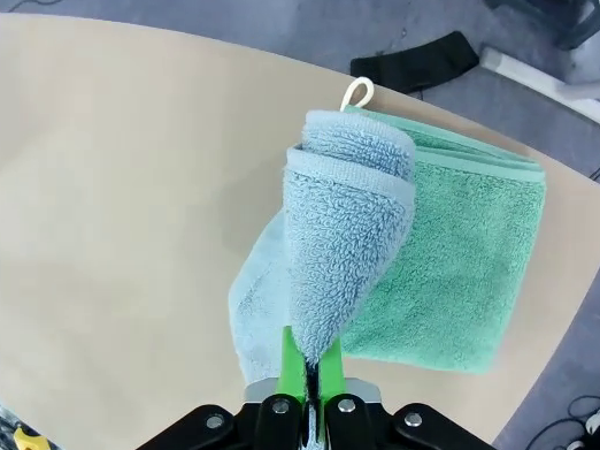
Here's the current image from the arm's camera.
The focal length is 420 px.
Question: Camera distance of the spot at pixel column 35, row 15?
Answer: Approximately 13.5 in

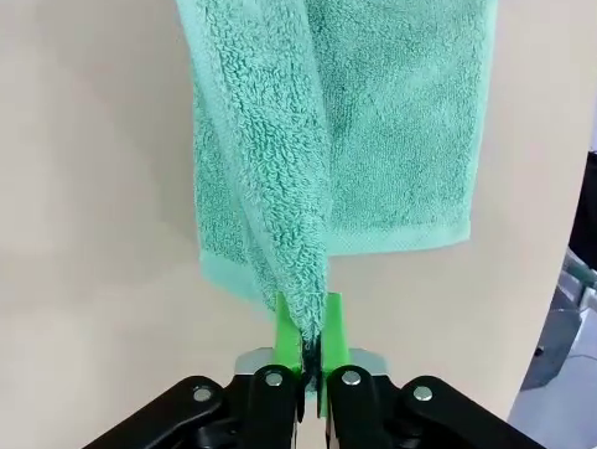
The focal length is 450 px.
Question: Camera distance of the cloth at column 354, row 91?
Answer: Approximately 9.8 in

